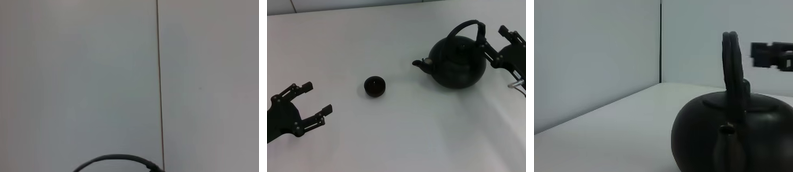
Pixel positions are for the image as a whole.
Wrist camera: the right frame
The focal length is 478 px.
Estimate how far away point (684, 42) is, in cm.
93.6
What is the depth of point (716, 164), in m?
0.43
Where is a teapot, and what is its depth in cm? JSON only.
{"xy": [740, 148], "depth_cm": 42.4}
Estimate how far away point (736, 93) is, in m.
0.43
